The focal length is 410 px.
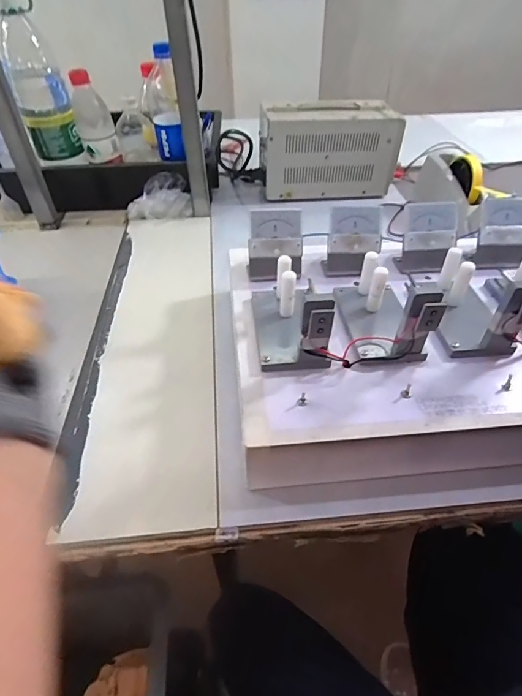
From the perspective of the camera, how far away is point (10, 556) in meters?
0.203

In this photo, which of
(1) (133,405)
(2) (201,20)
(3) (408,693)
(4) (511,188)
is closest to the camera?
(1) (133,405)

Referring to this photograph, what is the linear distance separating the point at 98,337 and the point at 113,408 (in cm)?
12.3

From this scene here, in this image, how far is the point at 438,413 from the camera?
364 mm

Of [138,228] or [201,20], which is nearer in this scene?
[138,228]

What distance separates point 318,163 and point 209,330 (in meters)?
0.442

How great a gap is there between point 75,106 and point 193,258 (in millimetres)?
342

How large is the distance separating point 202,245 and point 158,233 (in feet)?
0.286

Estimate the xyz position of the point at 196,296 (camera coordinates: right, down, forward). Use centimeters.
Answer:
(-9.5, -7.5, 60.8)

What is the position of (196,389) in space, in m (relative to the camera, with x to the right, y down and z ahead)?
(-0.075, 0.049, 0.481)

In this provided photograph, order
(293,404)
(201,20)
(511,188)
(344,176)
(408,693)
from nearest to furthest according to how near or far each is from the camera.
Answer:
1. (293,404)
2. (408,693)
3. (344,176)
4. (511,188)
5. (201,20)

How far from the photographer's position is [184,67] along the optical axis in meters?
0.611

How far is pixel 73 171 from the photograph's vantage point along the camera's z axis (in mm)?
771

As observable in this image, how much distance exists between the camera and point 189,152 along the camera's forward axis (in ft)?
2.323

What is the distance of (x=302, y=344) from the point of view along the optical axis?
379 mm

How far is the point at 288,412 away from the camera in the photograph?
370mm

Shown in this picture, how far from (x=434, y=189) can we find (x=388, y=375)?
56.5 centimetres

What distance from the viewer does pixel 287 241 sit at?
488 mm

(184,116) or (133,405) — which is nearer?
(133,405)

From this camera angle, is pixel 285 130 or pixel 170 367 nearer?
pixel 170 367

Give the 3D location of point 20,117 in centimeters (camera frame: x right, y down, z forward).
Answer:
(-39.1, -37.4, 67.3)

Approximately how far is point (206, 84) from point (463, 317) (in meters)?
2.351

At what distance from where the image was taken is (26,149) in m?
0.690
